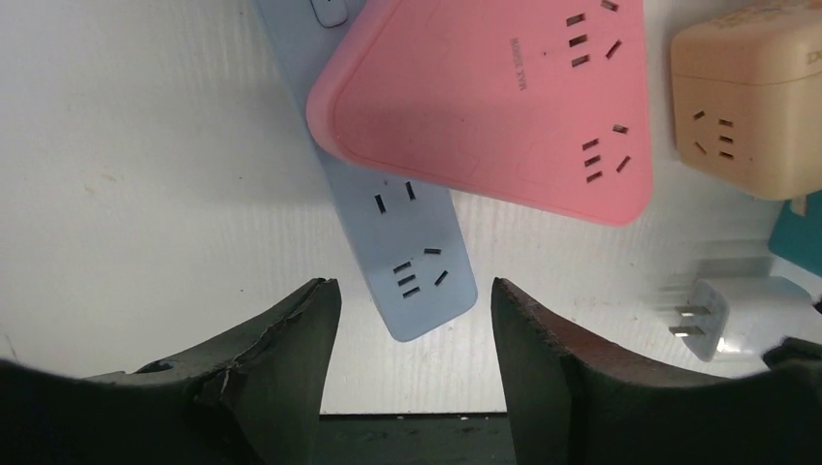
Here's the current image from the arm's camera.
**The light blue power strip at (395,210) sideways from the fingers: how far? Tell me briefly.**
Estimate: 0.6 centimeters left.

**How far in front of the tool tip does the light blue power strip at (395,210) sit along the tool axis, ignoring sideways offset? Tell me briefly.**
3.0 centimeters or so.

**If we only count the gripper's forward direction, how far is the pink plug block at (478,97) from the fingertips? Tell me briefly.**
Still 3.4 centimeters.

**Relative to my fingertips, how far to the side is the pink plug block at (478,97)? Tell me briefly.**
Something like 2.2 centimeters right.

